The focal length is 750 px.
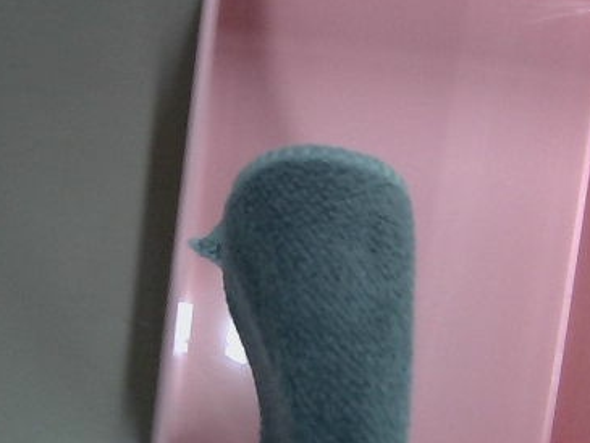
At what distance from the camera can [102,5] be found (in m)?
0.356

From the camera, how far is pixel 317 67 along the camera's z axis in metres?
0.383

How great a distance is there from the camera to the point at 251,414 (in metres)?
0.408

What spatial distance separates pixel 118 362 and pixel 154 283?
0.146ft

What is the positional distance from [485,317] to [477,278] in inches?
0.93

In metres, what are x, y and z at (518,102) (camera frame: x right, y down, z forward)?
(0.124, -0.066, 0.412)

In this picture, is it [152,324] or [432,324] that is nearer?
[152,324]

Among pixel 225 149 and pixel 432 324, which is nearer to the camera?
pixel 225 149

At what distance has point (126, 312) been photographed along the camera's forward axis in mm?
385

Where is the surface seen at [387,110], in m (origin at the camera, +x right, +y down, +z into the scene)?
(0.049, -0.059, 0.396)

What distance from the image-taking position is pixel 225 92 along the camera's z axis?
0.374 meters

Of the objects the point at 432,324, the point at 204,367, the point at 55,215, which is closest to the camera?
the point at 55,215

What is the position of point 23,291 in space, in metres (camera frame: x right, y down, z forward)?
(-0.134, 0.035, 0.374)

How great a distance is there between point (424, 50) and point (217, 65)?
0.366 feet

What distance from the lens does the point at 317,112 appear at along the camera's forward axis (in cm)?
38.7

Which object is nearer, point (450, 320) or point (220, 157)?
point (220, 157)

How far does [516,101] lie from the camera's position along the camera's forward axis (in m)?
0.412

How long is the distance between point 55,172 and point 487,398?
271mm

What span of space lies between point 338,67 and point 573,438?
25.2 cm

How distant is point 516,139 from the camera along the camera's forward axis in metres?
0.416

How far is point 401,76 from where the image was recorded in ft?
1.293

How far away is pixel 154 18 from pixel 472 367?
260 millimetres

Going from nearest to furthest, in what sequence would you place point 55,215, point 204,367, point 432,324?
point 55,215 < point 204,367 < point 432,324
